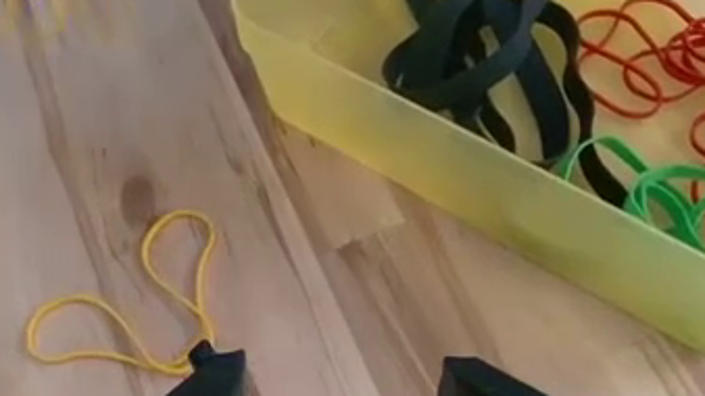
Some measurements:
Measured along the approach axis, the fingertips are short of the yellow translucent bin @ (315,65) by 18.8 centimeters.
The up/down offset of the yellow translucent bin @ (315,65) from the tool axis, in the gripper's frame, is 3.2 centimeters up.
